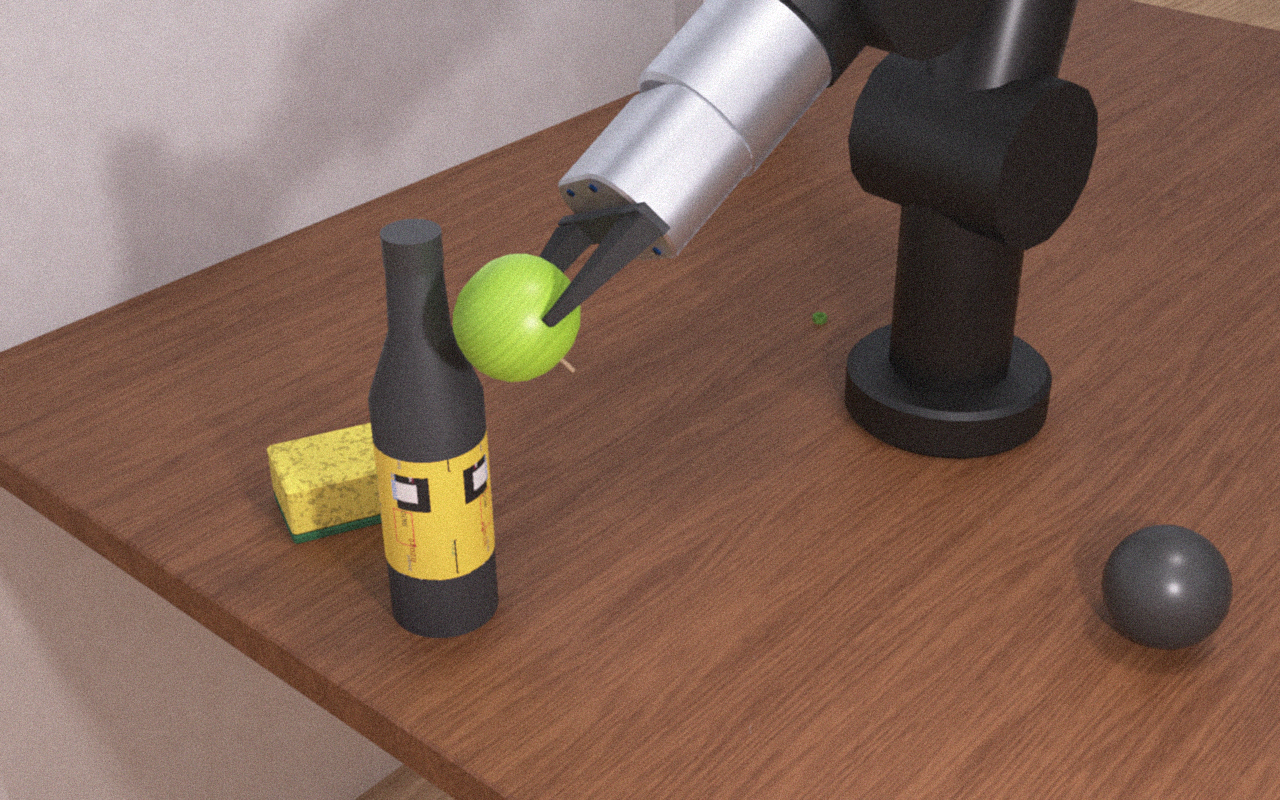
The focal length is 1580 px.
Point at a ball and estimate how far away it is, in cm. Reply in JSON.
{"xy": [1167, 587], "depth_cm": 81.2}
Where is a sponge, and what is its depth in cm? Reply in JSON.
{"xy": [326, 483], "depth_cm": 92.9}
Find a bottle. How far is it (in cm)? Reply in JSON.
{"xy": [430, 448], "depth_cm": 80.2}
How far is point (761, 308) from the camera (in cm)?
119.4
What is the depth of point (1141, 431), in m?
1.04
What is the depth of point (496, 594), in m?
0.88
